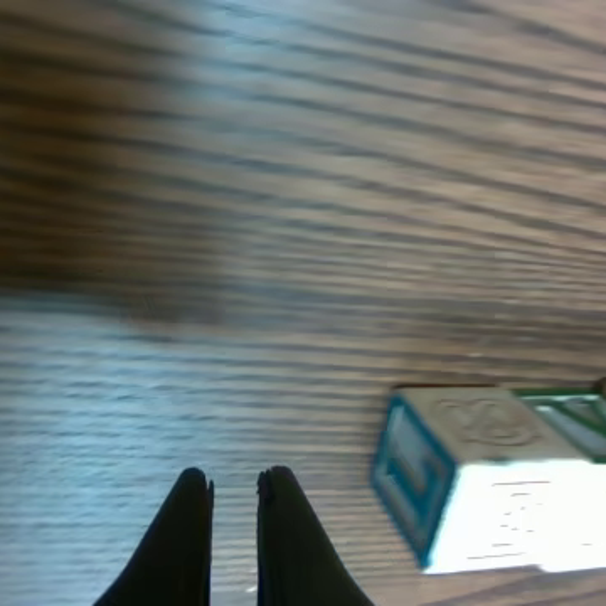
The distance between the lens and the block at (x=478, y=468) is 10.5 centimetres.
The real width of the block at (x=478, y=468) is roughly 4.4 centimetres.
